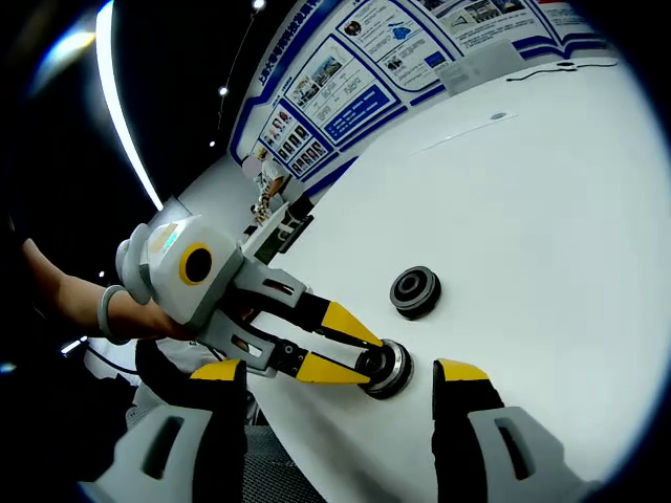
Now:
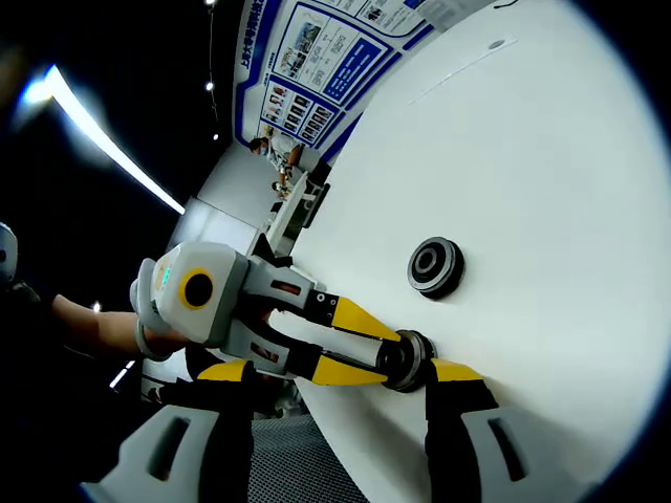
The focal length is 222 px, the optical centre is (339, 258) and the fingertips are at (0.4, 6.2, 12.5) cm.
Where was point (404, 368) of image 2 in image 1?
[383, 372]
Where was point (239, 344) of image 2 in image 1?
[219, 335]
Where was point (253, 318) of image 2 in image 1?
[236, 312]
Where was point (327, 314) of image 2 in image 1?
[317, 315]
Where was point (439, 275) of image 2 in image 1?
[419, 296]
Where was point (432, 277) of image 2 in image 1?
[412, 297]
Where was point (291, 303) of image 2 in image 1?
[282, 301]
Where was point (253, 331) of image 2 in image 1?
[236, 324]
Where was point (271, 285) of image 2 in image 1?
[262, 283]
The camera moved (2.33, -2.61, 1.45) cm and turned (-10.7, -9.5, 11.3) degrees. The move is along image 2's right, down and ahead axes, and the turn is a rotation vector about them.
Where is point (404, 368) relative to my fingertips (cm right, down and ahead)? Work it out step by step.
In image 1: (383, 372)
Lens distortion: large, but it mostly cancels out here
With the camera's turn undone = (383, 372) rotated by (10.7, 9.5, -11.3) degrees = (436, 315)
Parallax in y = 315 - 368 = -53 px
Pixels from centre = 315 - 258 = 57 px
Depth = (focal length * move down - pixels from centre * move ahead) / parallax = (222 * (-2.61) - 57 * 1.45) / (-53) = (-579.42 - 82.65) / (-53) = -662.07 / (-53) = 12.5 cm
Right of the camera: about 4.1 cm
Down from the camera: about 7.0 cm
From the fingertips = (right, down, depth) - fingertips = (4.1, 7.0, 12.5) - (0.4, 6.2, 12.5) = (3.7, 0.8, 0.0) cm
Would the fingertips close on that exact spot? maybe
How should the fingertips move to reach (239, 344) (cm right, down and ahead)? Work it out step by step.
In image 1: (219, 335)
Lens distortion: large, but it mostly cancels out here
With the camera's turn undone = (219, 335) rotated by (10.7, 9.5, -11.3) degrees = (279, 304)
Parallax in x = 279 - 239 = 40 px
Pixels from centre = 279 - 339 = -60 px
Depth = (focal length * move right - pixels from centre * move ahead) / parallax = (222 * 2.33 - (-60) * 1.45) / 40 = (517.26 - (-87)) / 40 = 604.26 / 40 = 15.1 cm
Right of the camera: about -7.8 cm
Down from the camera: about 6.6 cm
From the fingertips = (right, down, depth) - fingertips = (-7.8, 6.6, 15.1) - (0.4, 6.2, 12.5) = (-8.2, 0.4, 2.6) cm
Would the fingertips close on that exact spot? no
